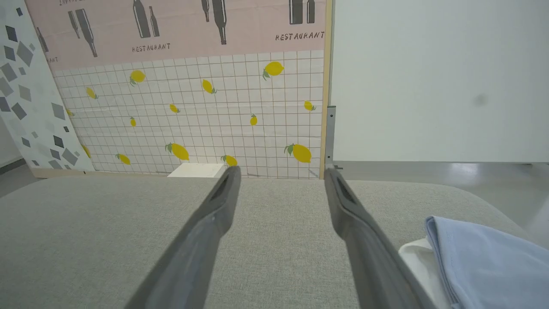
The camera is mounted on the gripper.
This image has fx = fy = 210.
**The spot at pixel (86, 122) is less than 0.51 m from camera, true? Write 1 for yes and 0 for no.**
0

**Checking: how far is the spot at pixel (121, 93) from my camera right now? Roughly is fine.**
Measured from the camera, the spot at pixel (121, 93) is 0.94 m away.

